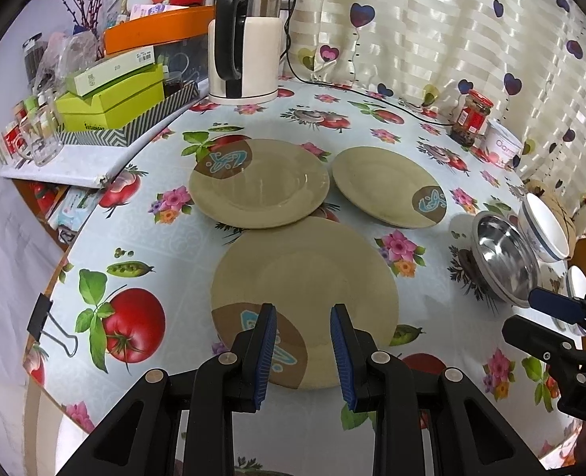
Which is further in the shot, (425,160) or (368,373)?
(425,160)

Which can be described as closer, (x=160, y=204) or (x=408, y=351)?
(x=408, y=351)

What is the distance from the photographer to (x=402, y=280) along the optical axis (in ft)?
0.689

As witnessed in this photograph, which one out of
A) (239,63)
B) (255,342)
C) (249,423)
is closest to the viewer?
(255,342)

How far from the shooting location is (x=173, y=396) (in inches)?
2.43

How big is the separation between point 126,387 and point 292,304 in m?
0.154

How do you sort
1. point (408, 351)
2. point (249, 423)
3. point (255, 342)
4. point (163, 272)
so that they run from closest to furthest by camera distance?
point (255, 342)
point (249, 423)
point (408, 351)
point (163, 272)

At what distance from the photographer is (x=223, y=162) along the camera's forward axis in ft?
0.884

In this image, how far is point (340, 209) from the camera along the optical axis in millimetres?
256

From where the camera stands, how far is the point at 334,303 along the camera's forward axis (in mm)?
188

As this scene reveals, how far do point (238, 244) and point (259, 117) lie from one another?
0.269 m

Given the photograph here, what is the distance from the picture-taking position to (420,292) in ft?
0.666

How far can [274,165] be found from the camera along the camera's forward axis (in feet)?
0.910

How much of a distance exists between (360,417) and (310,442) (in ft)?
0.133

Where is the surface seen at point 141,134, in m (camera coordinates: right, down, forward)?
(-0.259, -0.179, 0.335)

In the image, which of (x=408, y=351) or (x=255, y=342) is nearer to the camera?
(x=255, y=342)

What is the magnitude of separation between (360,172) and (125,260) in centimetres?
28.0

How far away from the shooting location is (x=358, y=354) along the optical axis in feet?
0.256

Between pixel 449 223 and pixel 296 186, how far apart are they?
19.6cm

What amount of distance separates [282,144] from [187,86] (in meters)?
0.294

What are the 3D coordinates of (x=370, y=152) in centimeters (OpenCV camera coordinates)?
(10.4, -11.7, 30.8)

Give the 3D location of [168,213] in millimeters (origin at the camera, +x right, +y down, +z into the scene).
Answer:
(-132, -27, 235)

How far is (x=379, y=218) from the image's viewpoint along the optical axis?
0.751 ft
